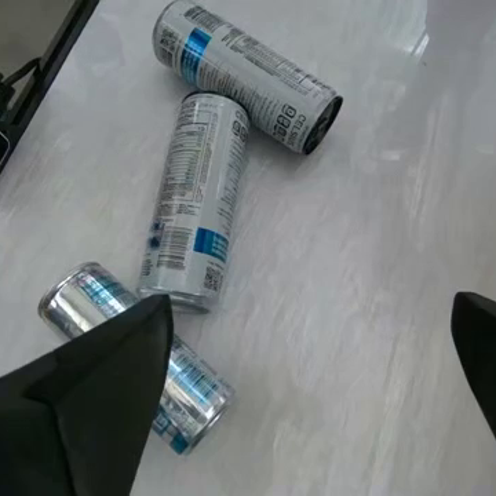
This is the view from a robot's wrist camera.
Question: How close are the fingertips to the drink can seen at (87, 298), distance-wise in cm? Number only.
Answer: 22.7

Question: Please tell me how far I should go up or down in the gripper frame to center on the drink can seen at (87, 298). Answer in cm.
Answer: 7.9 down

